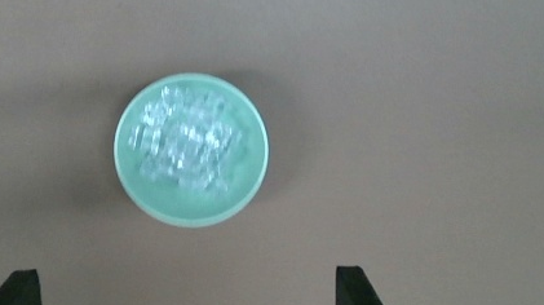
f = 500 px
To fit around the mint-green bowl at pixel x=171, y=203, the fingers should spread 13.6 cm.
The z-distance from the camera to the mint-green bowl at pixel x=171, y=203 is 46.1 cm.
